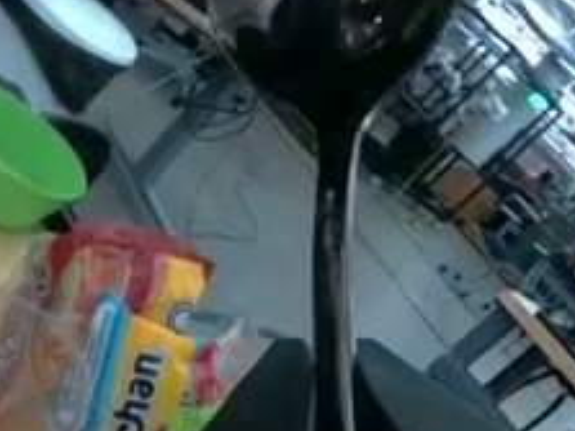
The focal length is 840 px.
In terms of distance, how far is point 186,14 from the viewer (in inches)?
96.47

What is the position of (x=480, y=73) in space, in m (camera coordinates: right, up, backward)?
(1.068, 0.788, -4.694)

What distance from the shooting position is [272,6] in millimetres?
106

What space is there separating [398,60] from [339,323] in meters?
0.032

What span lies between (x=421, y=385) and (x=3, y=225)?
1.646 feet

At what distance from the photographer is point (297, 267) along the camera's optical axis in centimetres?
409.7

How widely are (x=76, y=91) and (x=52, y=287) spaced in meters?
1.920

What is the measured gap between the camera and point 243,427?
77 millimetres

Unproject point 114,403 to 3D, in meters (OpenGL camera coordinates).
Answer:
(-0.070, -0.076, -0.328)

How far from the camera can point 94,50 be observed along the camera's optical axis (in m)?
2.091

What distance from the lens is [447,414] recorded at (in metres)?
0.081

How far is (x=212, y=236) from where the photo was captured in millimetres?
3529

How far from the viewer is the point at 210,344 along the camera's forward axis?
0.370m

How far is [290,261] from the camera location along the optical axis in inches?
159.89

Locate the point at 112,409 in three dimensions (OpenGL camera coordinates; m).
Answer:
(-0.071, -0.077, -0.327)
